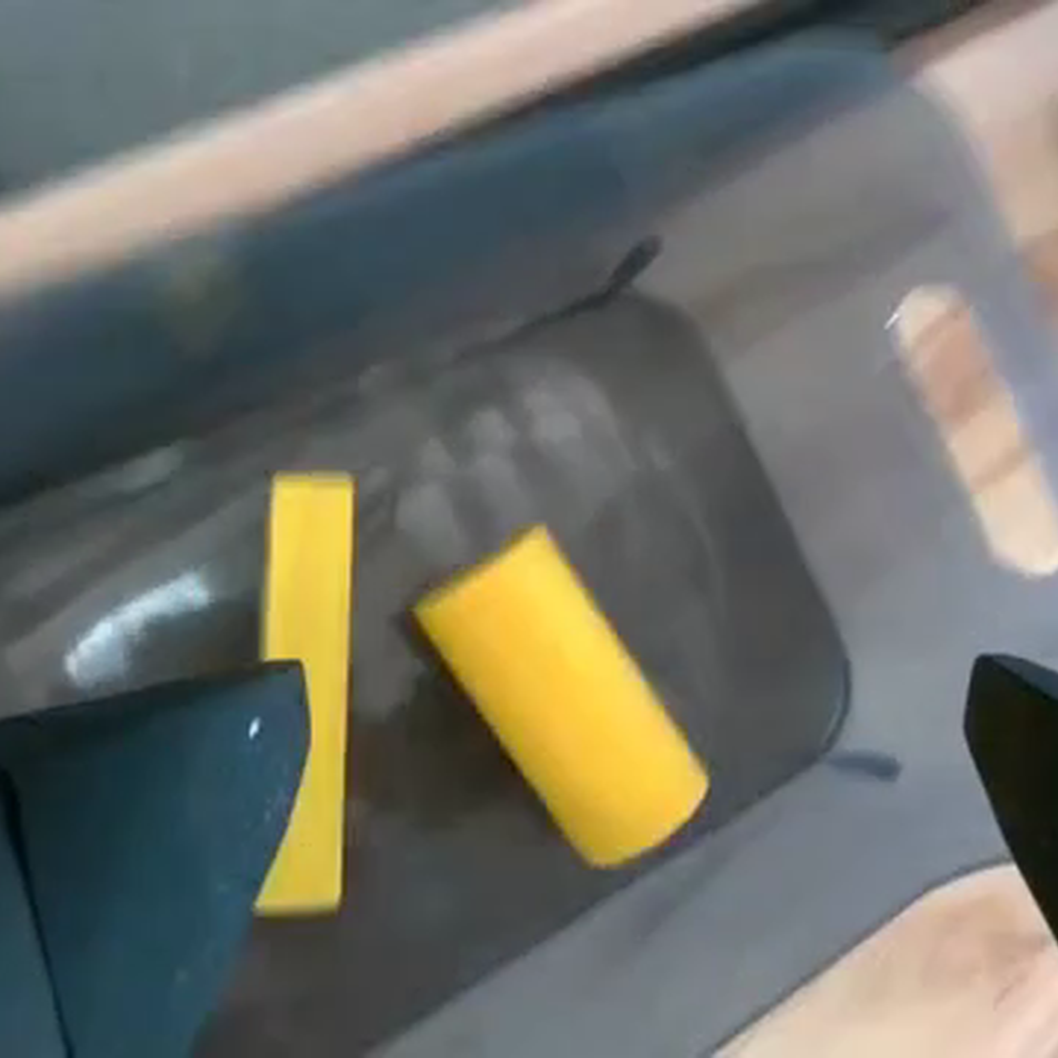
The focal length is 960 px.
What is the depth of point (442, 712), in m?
0.195
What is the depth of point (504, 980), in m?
0.195
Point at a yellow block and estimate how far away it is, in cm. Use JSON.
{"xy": [524, 636], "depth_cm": 17.0}
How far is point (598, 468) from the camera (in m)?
0.212
